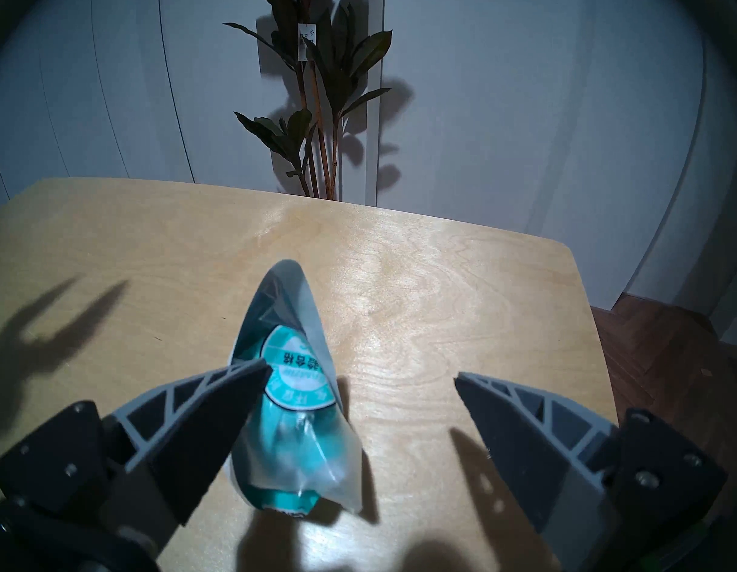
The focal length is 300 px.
Tell me the distance from the viewpoint to the wooden table near (437, 285). 0.26m.
Which is closer to the camera if you compare pixel (528, 200) and pixel (161, 156)? Pixel (528, 200).
Tell me the distance from the viewpoint to pixel (241, 160). 1.67m.
Give the 3D distance separating the wooden table near (437, 285) and pixel (161, 156). 2.05m.
dist pixel (241, 160) to pixel (261, 184)? 0.18m.
